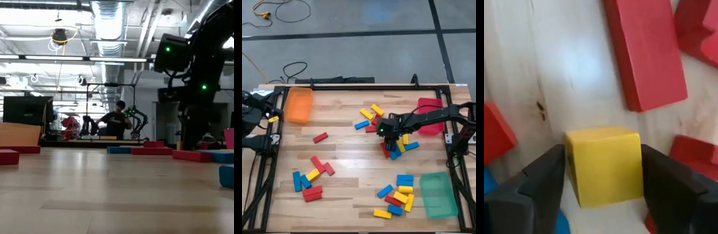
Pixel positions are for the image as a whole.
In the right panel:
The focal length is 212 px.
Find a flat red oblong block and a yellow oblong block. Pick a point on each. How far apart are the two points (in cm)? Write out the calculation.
Flat red oblong block: at (645, 48), depth: about 10.4 cm
Yellow oblong block: at (604, 164), depth: about 8.7 cm
Difference in the image plane: about 5.8 cm
Depth difference = 10.4 - 8.7 = 1.7 cm
Total distance = sqrt(difference in the image plane^2 + depth difference^2) = sqrt(5.8^2 + 1.7^2) = 6.0 cm
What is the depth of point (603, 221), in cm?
12.4
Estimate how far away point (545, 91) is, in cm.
11.2
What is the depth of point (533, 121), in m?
0.11
